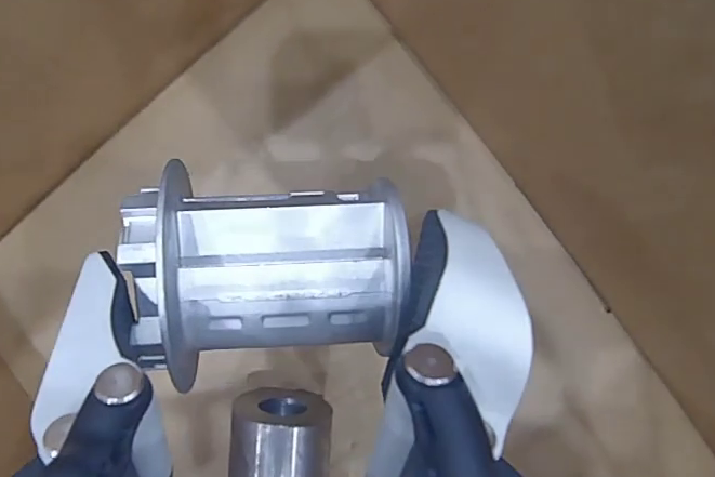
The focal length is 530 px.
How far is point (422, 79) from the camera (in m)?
0.196
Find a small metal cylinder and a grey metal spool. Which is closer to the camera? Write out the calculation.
Small metal cylinder: at (278, 444), depth ≈ 17.4 cm
Grey metal spool: at (283, 269), depth ≈ 10.5 cm
Comparison: 10.5 < 17.4
Answer: grey metal spool
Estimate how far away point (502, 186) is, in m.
0.194
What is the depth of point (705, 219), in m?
0.090
